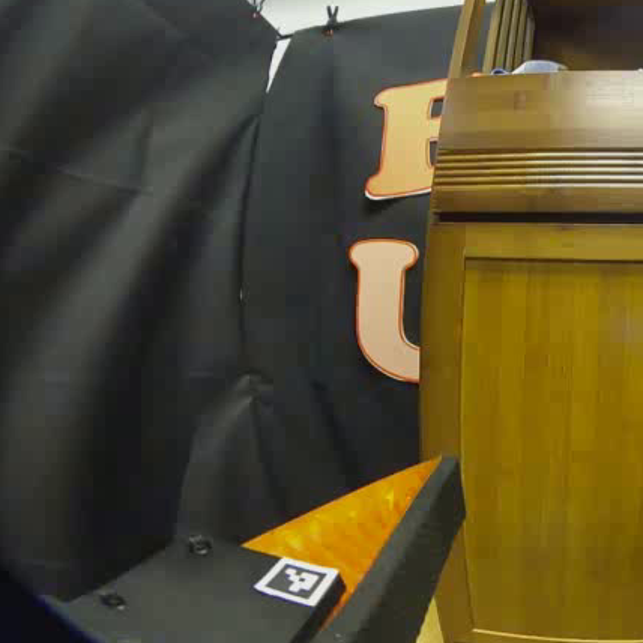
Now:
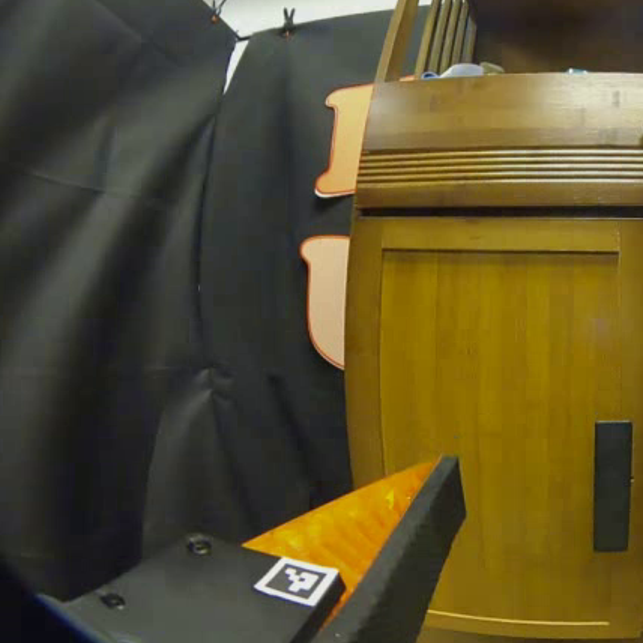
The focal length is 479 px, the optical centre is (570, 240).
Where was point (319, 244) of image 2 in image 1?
[370, 248]
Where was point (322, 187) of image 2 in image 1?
[373, 189]
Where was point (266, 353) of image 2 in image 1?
[311, 360]
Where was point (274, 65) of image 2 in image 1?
[318, 64]
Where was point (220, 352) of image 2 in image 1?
[262, 357]
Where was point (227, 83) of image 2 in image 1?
[270, 81]
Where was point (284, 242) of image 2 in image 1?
[332, 246]
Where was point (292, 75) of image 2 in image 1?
[337, 75]
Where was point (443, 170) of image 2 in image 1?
[532, 171]
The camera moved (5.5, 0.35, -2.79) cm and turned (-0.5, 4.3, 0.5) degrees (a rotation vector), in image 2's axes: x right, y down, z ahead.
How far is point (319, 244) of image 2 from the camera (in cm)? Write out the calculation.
Same point in image 1: (370, 248)
Lens distortion: too large to triangulate
Depth by eye ~ 92.7 cm
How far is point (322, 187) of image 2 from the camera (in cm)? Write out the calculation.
Same point in image 1: (373, 189)
Lens distortion: too large to triangulate
Depth by eye ~ 95.3 cm
